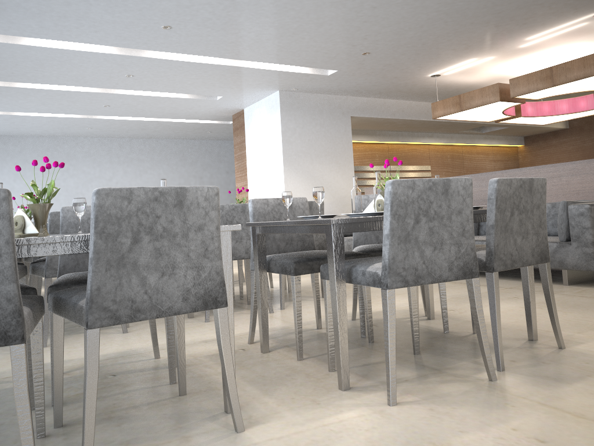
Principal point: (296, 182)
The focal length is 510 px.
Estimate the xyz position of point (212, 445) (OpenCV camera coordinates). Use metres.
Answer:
(-0.25, 0.77, 1.50)

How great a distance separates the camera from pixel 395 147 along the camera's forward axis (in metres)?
10.2

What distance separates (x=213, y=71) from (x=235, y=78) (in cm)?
46

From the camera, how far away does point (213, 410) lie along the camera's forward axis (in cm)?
177

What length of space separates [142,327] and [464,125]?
25.9 feet

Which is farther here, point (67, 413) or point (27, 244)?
point (67, 413)

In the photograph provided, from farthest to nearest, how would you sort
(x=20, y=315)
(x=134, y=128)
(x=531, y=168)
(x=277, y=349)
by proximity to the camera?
(x=134, y=128) → (x=531, y=168) → (x=277, y=349) → (x=20, y=315)

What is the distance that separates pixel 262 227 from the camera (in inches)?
97.4

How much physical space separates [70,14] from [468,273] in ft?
13.3

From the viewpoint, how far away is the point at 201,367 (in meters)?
2.31

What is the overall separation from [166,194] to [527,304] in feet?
6.04

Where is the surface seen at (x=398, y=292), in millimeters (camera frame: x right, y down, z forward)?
(808, 875, 4071)

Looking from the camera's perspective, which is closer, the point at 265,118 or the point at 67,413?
the point at 67,413

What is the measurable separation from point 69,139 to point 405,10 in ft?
25.8

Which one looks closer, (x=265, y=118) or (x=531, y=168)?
(x=531, y=168)

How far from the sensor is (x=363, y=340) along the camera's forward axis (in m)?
2.62

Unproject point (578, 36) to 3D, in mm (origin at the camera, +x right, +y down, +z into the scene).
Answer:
(3194, -1658, 5817)

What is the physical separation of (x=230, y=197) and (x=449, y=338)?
31.4ft

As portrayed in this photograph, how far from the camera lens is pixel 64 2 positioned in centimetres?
418

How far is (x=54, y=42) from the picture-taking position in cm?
523

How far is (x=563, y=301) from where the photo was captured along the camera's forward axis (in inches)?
132

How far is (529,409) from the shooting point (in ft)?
5.32

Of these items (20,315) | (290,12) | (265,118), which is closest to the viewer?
(20,315)
